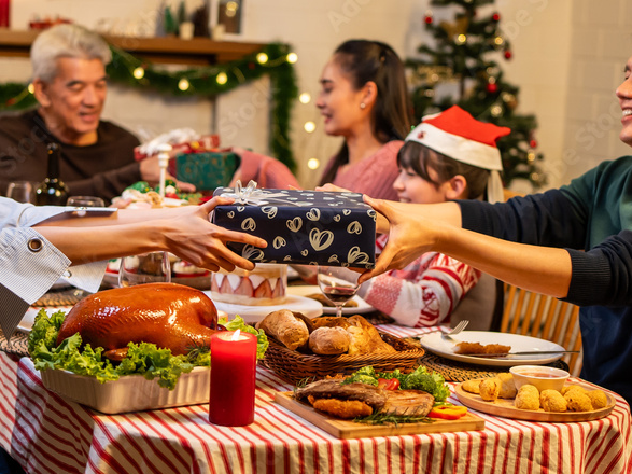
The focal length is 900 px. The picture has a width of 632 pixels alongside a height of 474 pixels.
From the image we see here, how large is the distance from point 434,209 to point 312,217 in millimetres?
728

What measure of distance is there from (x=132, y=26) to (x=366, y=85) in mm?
2250

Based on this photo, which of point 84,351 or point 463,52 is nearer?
point 84,351

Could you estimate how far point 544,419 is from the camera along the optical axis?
4.75ft

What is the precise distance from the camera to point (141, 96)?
5.41 meters

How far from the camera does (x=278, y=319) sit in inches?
64.1

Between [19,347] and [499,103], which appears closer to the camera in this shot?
[19,347]

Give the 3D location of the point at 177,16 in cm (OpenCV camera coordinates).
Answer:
(-83, -131, 531)

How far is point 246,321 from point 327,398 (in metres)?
0.61

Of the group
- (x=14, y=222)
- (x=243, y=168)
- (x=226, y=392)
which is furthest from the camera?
(x=243, y=168)

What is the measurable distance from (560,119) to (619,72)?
681 mm

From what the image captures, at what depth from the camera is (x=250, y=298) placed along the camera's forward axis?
2089 mm

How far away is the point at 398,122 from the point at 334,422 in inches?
92.8

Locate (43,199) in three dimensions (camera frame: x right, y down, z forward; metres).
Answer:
(-0.94, -0.13, 3.05)

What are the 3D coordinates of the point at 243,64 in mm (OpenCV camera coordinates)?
(-435, -1040, 5377)

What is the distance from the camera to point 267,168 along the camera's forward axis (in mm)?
3226

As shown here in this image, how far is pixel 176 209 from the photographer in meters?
2.13

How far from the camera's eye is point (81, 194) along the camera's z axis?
12.5 feet

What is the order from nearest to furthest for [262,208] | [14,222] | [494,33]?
[262,208]
[14,222]
[494,33]

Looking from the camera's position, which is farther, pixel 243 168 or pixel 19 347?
pixel 243 168

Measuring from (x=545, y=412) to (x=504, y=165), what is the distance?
376cm

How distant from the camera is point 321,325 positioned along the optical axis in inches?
66.0

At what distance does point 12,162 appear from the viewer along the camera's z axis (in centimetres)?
402
